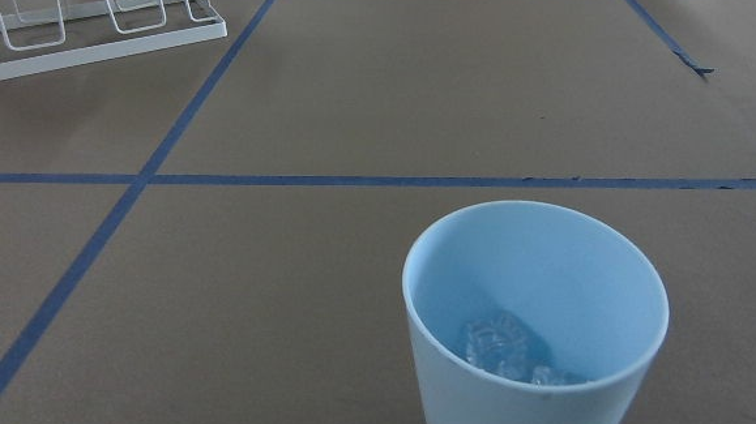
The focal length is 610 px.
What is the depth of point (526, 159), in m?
0.391
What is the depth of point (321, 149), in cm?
40.1
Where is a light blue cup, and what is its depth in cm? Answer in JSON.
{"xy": [543, 262], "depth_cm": 21.3}
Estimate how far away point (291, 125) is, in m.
0.429
